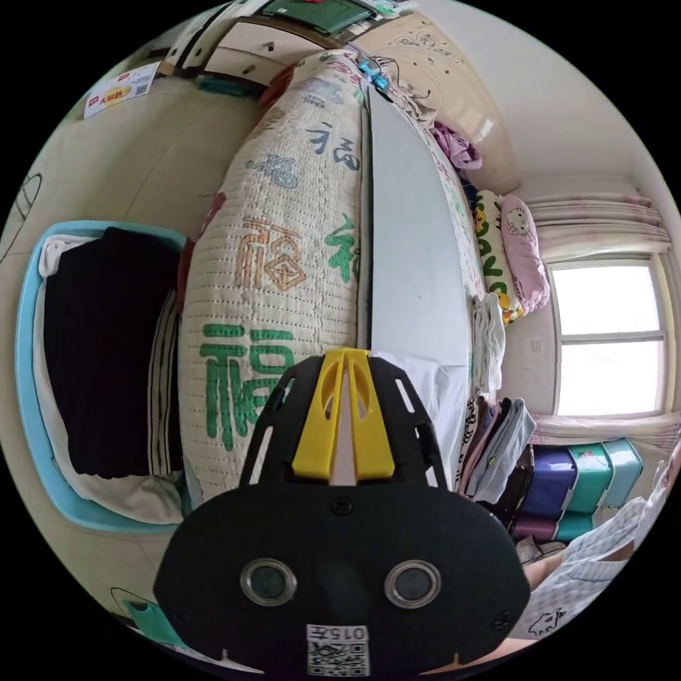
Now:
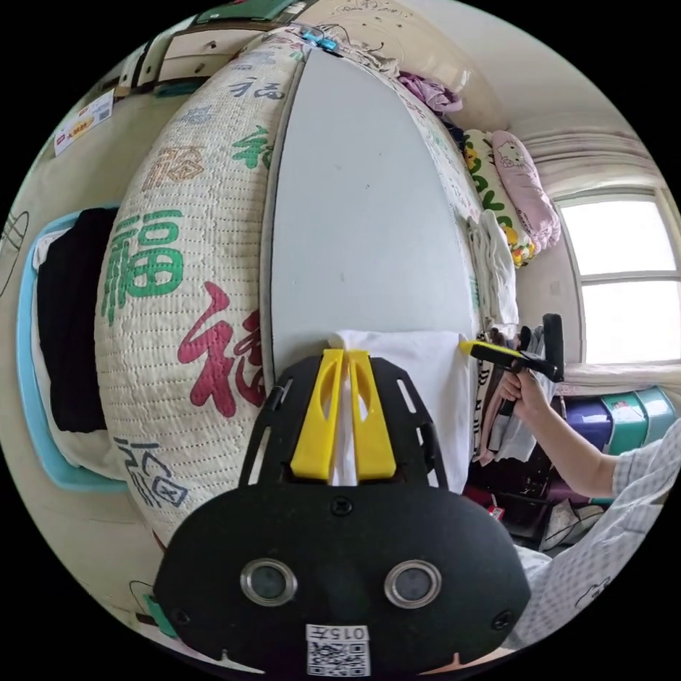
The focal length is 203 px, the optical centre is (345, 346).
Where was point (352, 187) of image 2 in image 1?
[414, 304]
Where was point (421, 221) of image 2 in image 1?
[448, 321]
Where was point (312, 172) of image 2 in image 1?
[392, 293]
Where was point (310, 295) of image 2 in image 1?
hidden
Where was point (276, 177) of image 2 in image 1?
[367, 298]
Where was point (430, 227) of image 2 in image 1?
[452, 323]
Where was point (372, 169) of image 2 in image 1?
[425, 276]
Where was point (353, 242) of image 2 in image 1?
[411, 361]
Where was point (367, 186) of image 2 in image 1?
[422, 299]
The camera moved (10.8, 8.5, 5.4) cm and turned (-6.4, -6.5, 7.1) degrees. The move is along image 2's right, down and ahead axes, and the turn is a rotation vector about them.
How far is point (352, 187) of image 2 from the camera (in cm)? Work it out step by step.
In image 1: (414, 304)
Lens distortion: too large to triangulate
Estimated depth ≈ 19.7 cm
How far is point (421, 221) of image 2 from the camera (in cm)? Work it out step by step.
In image 1: (448, 321)
Lens distortion: too large to triangulate
Estimated depth ≈ 27.5 cm
